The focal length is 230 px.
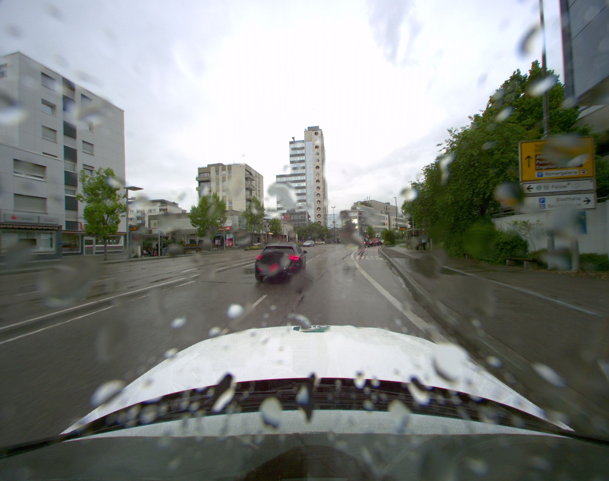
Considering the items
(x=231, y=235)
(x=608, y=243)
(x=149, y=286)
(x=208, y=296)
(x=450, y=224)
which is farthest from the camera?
(x=231, y=235)

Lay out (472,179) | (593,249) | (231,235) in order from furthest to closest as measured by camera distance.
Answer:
(231,235) > (472,179) > (593,249)

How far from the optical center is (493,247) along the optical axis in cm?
1279

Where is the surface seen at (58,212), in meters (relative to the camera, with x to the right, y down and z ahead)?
(-22.64, -2.34, 20.59)

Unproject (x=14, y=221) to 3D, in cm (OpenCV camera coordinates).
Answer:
(-2320, -137, 1796)

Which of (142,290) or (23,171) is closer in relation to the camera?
(142,290)

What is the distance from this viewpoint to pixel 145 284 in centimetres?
784

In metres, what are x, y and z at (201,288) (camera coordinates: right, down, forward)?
(-3.31, 1.49, 7.01)

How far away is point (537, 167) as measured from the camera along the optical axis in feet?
29.5

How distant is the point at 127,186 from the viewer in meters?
19.0

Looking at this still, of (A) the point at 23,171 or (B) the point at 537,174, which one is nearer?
(B) the point at 537,174

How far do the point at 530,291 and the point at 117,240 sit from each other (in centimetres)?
4024

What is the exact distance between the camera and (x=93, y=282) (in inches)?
331

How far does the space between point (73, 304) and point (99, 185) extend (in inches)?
808

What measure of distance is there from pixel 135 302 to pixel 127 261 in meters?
15.3

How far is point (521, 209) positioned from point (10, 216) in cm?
3278

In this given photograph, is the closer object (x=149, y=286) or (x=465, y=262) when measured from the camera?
(x=149, y=286)

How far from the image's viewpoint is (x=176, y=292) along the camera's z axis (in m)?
6.43

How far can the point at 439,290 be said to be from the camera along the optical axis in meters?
6.21

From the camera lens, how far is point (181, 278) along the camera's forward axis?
893 centimetres

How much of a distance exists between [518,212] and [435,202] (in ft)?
30.0

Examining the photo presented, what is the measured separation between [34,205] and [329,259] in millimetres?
25148

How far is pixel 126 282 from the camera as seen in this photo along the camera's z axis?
26.8ft
